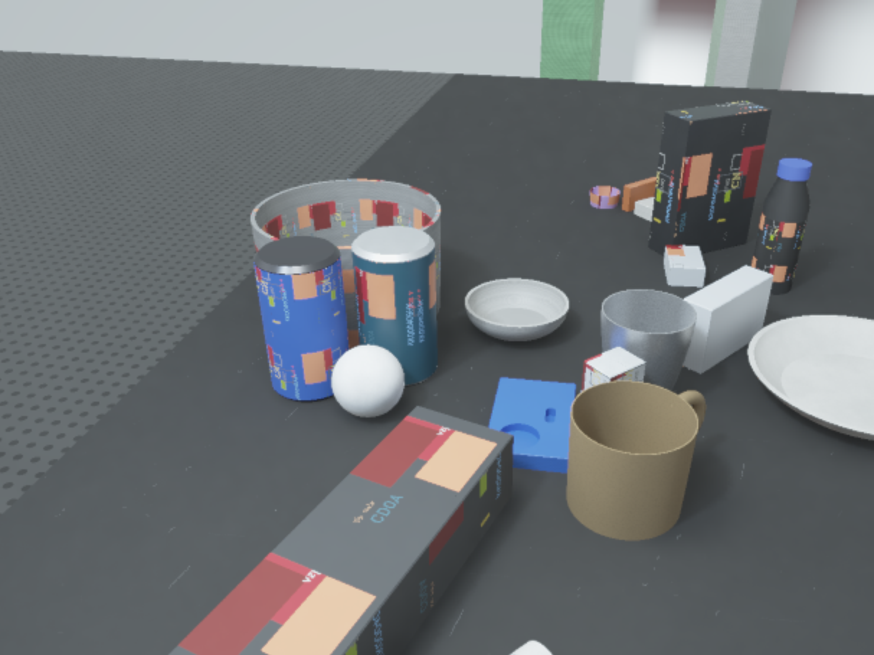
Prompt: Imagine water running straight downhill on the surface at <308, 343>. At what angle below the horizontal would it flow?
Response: about 90 deg

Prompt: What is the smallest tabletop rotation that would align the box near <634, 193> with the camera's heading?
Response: about 56 deg

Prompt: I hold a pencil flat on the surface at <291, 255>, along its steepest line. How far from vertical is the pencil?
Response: about 90 deg

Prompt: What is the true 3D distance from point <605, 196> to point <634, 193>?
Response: about 4 cm

